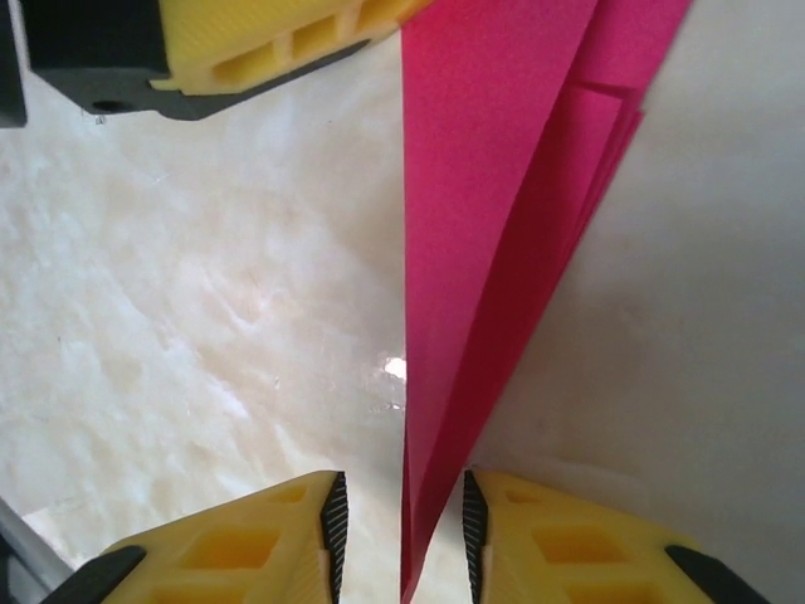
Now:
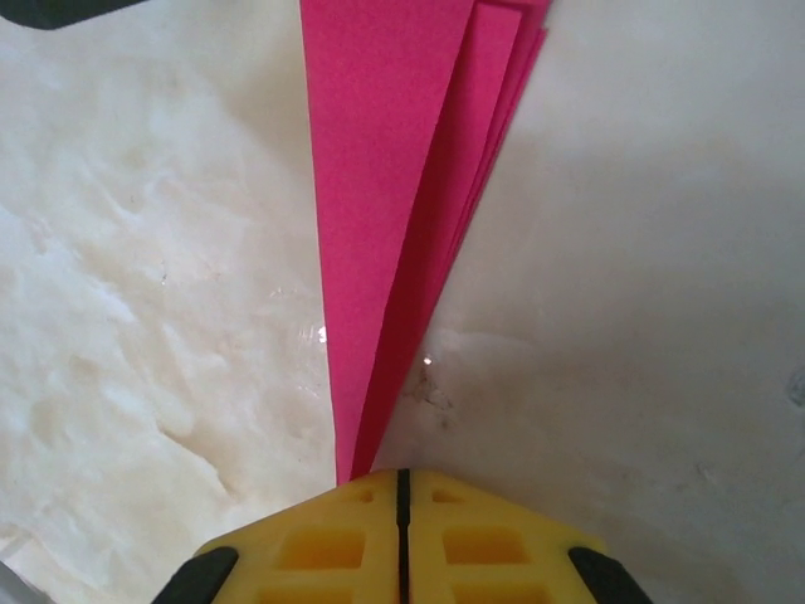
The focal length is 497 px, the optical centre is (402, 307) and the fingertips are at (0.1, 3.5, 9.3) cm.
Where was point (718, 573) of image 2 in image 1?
out of view
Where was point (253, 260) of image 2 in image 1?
[361, 375]
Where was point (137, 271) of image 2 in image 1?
[251, 374]
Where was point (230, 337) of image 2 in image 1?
[337, 442]
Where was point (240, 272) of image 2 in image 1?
[348, 384]
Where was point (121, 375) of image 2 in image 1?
[234, 465]
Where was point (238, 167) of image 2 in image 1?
[347, 289]
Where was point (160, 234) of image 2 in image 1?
[273, 344]
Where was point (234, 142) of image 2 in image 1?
[344, 267]
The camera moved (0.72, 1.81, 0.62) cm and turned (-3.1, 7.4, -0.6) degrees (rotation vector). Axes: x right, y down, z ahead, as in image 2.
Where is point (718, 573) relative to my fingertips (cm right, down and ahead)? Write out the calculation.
In image 1: out of view, so can't triangulate
Estimated depth ≈ 7.5 cm
Right of the camera = (x − centre x) × depth ÷ focal length = (718 − 402) × 7.5 ÷ 497 = 4.8 cm
Down from the camera = (y − centre y) × depth ÷ focal length = (573 − 307) × 7.5 ÷ 497 = 4.0 cm
Offset = (right, down, depth) − fingertips = (4.8, 4.0, 7.5) − (0.1, 3.5, 9.3) = (4.7, 0.5, -1.8) cm
Is that point where the fingertips would close? maybe
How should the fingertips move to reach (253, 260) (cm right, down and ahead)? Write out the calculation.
In image 1: (361, 375)
Lens distortion: small
Corrected for the turn = (361, 375) rotated by (3.1, -7.4, 0.6) degrees = (295, 348)
Parallax in y = 348 − 260 = 88 px
Pixels from centre = 348 − 307 = 41 px
Depth = (focal length × move down − pixels from centre × move ahead) ÷ parallax = (497 × 1.81 − 41 × 0.62) ÷ 88 = (899.57 − 25.42) ÷ 88 = 874.15 ÷ 88 = 9.9 cm
Right of the camera = (x − centre x) × depth ÷ focal length = (253 − 402) × 9.9 ÷ 497 = -3.0 cm
Down from the camera = (y − centre y) × depth ÷ focal length = (260 − 307) × 9.9 ÷ 497 = -0.9 cm
Offset = (right, down, depth) − fingertips = (-3.0, -0.9, 9.9) − (0.1, 3.5, 9.3) = (-3.1, -4.4, 0.6) cm
Is that point where the fingertips would close? no
